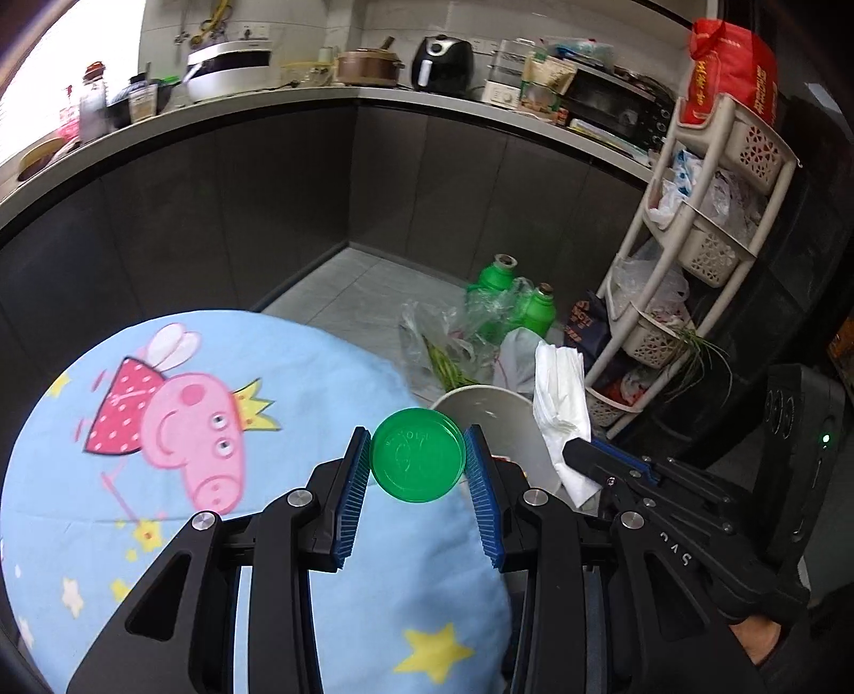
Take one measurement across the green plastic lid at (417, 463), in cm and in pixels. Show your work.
Physical span: about 3.7 cm
Edges: (417, 408), (417, 502)
Span in pixels = 502 - 408 = 94 px
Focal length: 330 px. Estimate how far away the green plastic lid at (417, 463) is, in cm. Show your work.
Distance from the camera = focal length * physical span / span in pixels = 330 * 3.7 / 94 = 13.0 cm
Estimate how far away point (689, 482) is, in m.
0.132
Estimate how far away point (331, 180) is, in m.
1.161
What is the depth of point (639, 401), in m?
0.813
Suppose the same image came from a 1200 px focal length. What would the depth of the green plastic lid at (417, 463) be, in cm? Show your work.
Distance from the camera = focal length * physical span / span in pixels = 1200 * 3.7 / 94 = 47.2 cm
